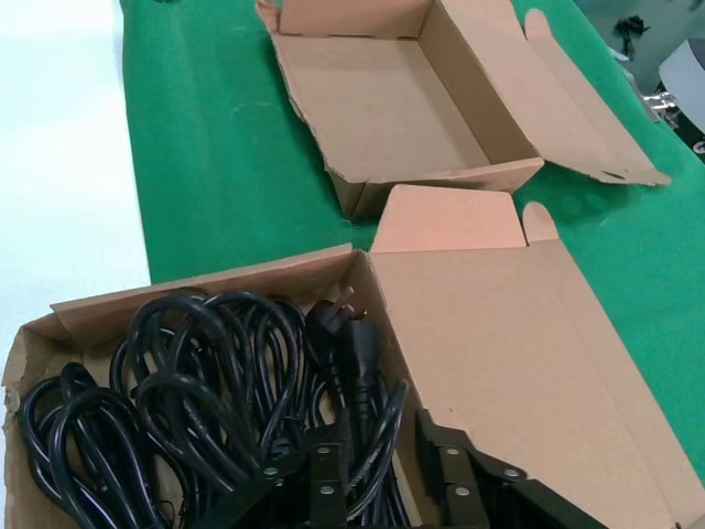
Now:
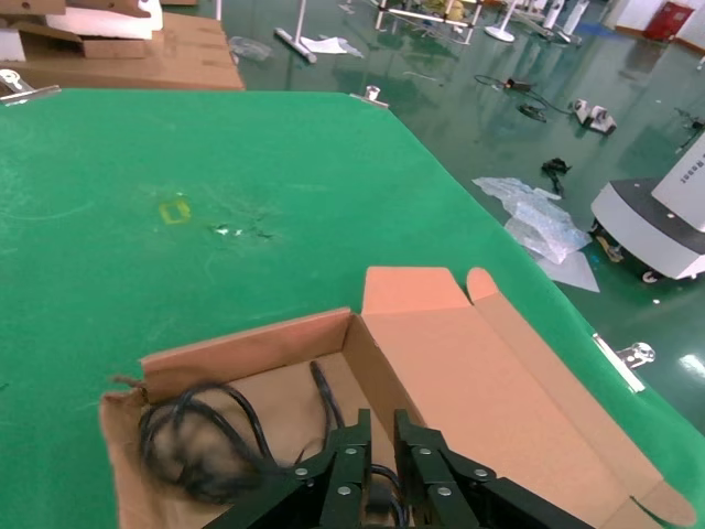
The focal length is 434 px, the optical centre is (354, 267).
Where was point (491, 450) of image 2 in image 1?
[527, 101]
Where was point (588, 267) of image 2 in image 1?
hidden
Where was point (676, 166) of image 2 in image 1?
out of view
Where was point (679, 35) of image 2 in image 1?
out of view
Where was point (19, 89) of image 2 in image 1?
out of view
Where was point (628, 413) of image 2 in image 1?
[639, 129]
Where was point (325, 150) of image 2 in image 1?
out of view
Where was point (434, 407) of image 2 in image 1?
[489, 63]
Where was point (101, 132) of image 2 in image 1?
out of view
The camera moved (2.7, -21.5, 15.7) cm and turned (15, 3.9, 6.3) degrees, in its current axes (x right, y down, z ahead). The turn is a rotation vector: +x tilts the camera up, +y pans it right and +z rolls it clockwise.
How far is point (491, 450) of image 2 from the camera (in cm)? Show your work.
In image 1: (527, 101)
Lens distortion: small
Corrected for the turn = (527, 101) rotated by (-15, -3.9, -6.3) degrees = (472, 209)
Shift in y = 209 - 450 = -241 px
Pixels from centre = 209 - 267 = -58 px
Depth = (focal length * move down - pixels from centre * move ahead) / shift = (434 * (-21.5) - (-58) * 15.7) / (-241) = (-9331 - (-910.6)) / (-241) = -8420.4 / (-241) = 34.9 cm
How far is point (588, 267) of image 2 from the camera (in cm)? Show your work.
In image 1: hidden, so can't triangulate
Estimated depth ≈ 193.1 cm
